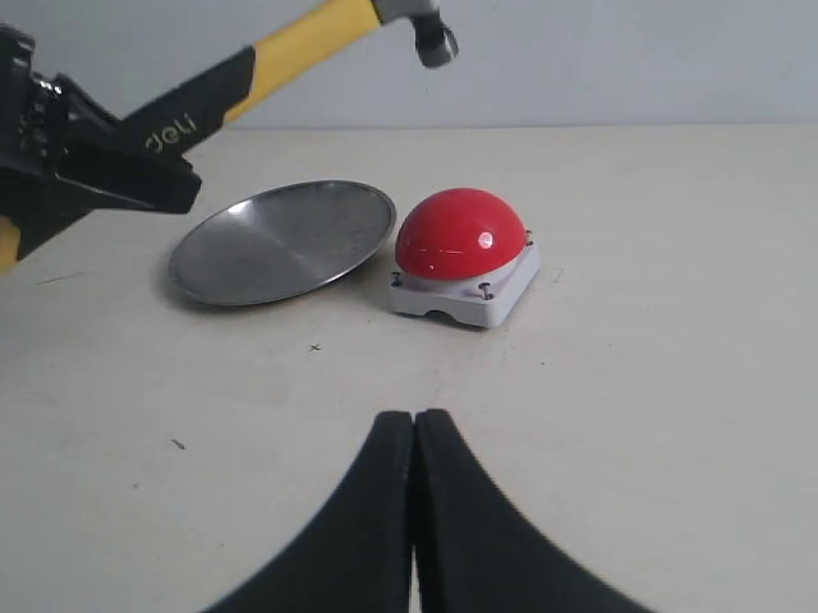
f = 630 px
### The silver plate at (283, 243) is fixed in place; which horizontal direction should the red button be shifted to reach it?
Left.

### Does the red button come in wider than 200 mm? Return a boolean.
False

